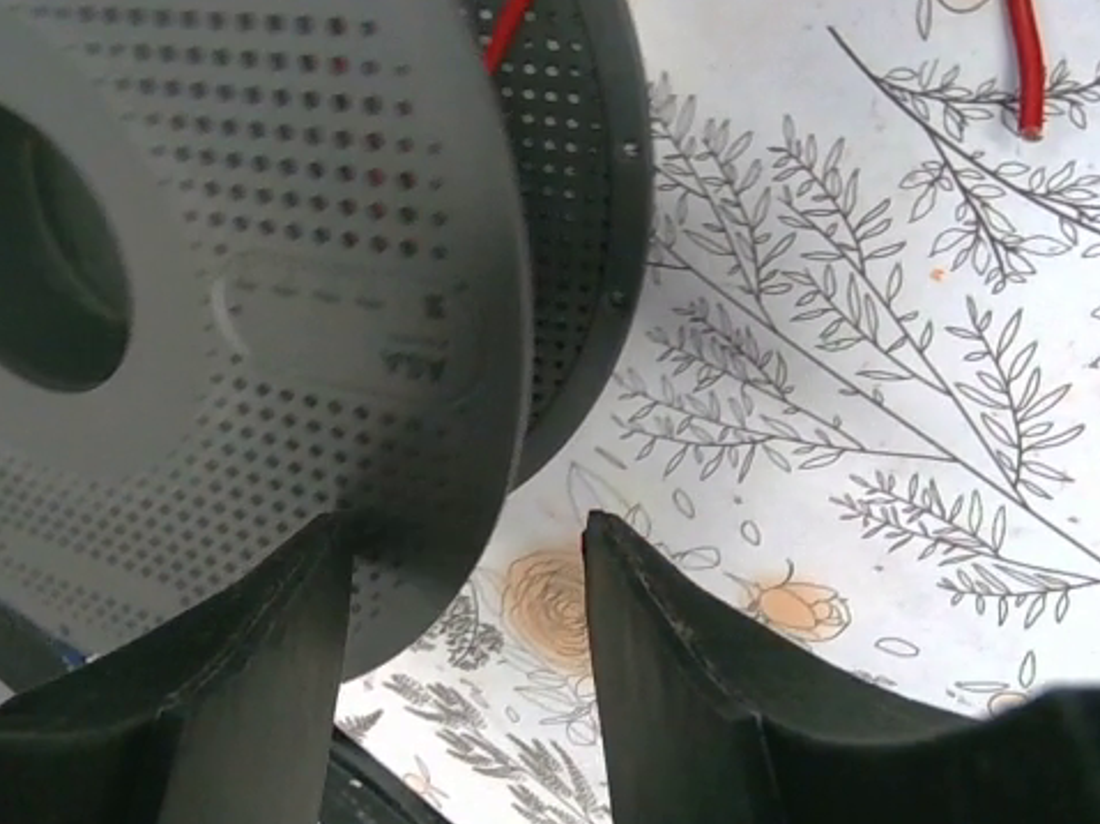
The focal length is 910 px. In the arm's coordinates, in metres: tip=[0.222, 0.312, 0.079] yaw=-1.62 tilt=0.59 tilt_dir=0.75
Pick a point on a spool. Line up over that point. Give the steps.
Spool: at (199, 201)
Going straight down, the gripper lands at: (466, 533)
Offset right in the picture ≈ -0.040 m
Offset up in the picture ≈ 0.052 m
Picture right, in the arm's axes = (cos(yaw), sin(yaw)) = (cos(-1.62), sin(-1.62)) = (-0.049, -0.999)
Picture up, in the arm's axes = (-sin(yaw), cos(yaw)) = (0.999, -0.049)
Move = offset right * picture right + offset up * picture up = -0.040 * (-0.049, -0.999) + 0.052 * (0.999, -0.049) = (0.054, 0.037) m
Target = tip + move = (0.222, 0.312) + (0.054, 0.037) = (0.276, 0.349) m
Distance to move = sqrt(0.054^2 + 0.037^2) = 0.065 m
Lined up to begin with (within 0.02 m)? 0.065 >= 0.02, so no
